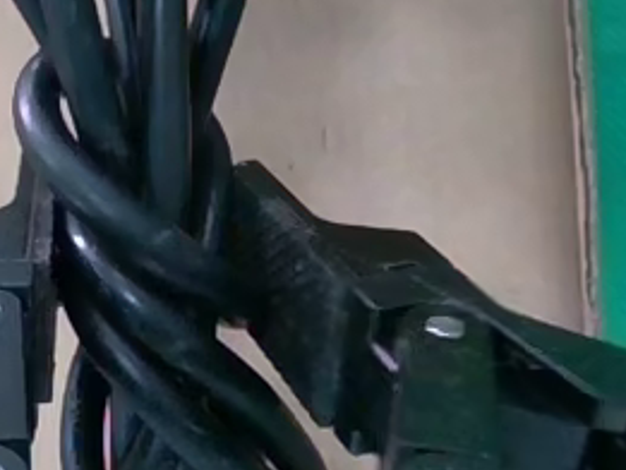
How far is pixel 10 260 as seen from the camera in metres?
0.129

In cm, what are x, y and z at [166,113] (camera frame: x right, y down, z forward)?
(-2.0, -1.6, 13.9)

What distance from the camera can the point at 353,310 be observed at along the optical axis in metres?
0.135

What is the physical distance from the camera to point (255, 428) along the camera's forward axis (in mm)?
145

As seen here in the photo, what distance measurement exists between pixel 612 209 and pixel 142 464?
0.344 feet

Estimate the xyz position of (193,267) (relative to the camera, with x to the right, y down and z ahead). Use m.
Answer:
(-0.016, 0.004, 0.138)

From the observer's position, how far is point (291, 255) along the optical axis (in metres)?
0.147

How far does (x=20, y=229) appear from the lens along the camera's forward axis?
5.41 inches

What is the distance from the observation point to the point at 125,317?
0.139 m

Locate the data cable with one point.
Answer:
(133, 20)

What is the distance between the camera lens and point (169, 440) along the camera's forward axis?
0.461 ft

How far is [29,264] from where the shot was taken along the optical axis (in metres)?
0.126
